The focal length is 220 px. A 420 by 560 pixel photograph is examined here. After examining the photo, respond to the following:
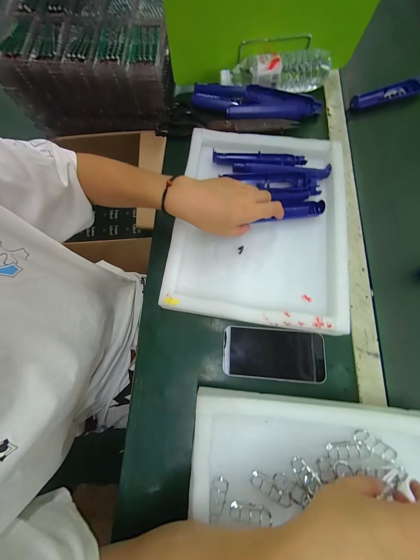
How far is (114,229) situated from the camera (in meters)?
0.839

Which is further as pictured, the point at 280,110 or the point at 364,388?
the point at 280,110

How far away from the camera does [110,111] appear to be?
73.0cm

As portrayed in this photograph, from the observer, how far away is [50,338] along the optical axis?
284 millimetres

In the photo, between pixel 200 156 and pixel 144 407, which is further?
pixel 200 156

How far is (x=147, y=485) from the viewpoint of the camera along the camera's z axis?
1.046ft

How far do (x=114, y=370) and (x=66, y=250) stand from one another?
1.000 feet

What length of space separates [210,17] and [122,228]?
25.49 inches

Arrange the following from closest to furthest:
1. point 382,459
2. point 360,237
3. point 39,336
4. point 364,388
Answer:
point 39,336 < point 382,459 < point 364,388 < point 360,237

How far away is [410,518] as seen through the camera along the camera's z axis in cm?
22.7

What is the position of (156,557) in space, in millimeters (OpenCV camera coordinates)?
(-58, 298, 243)

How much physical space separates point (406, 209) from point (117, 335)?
0.904 m

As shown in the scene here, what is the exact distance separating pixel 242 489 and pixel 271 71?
0.727m

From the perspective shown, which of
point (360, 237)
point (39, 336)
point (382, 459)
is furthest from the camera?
point (360, 237)

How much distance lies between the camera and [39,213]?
0.963 feet

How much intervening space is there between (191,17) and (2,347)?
56.0 cm

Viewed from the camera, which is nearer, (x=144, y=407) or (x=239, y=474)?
(x=239, y=474)

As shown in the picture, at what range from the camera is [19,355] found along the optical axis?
0.242 meters

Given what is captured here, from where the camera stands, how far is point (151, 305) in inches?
14.88

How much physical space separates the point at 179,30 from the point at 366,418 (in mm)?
692

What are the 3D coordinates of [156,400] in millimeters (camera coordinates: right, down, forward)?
(-84, 187, 341)

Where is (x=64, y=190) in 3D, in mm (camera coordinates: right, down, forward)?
(-211, -130, 296)

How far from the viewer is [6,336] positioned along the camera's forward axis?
0.751 feet
